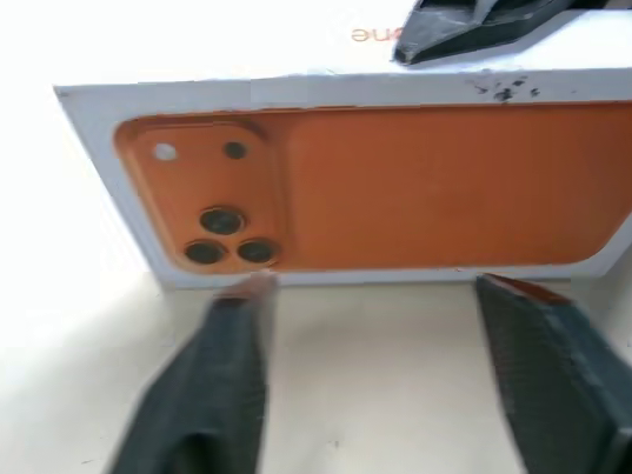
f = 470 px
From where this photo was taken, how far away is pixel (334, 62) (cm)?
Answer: 11.1 centimetres
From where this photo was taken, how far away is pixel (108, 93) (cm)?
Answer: 11.5 centimetres
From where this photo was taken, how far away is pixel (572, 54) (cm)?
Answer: 10.9 centimetres
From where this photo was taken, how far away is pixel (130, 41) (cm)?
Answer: 12.1 centimetres
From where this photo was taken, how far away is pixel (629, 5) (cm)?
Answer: 12.1 centimetres
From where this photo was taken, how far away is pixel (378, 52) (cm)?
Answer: 11.3 centimetres
